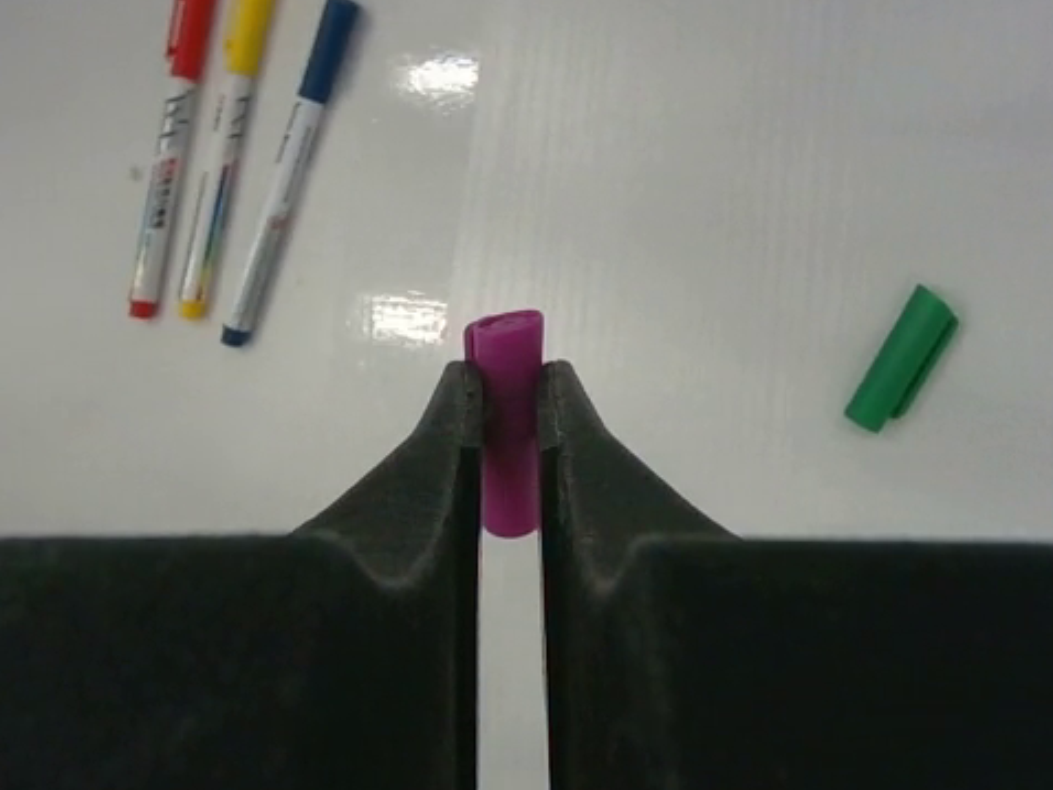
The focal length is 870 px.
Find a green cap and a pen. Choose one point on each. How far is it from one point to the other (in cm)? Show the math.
Green cap: at (928, 322), depth ≈ 23.2 cm
Pen: at (340, 12), depth ≈ 32.2 cm
Offset across the image ≈ 21.0 cm
Depth offset = 32.2 - 23.2 = 9.0 cm
Straight-line distance = √(offset across the image² + depth offset²) = √(21.0² + 9.0²) = 22.8 cm
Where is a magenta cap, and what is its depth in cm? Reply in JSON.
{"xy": [501, 342], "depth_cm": 13.9}
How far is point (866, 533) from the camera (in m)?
0.243
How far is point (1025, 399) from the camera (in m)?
0.229
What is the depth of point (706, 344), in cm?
26.6
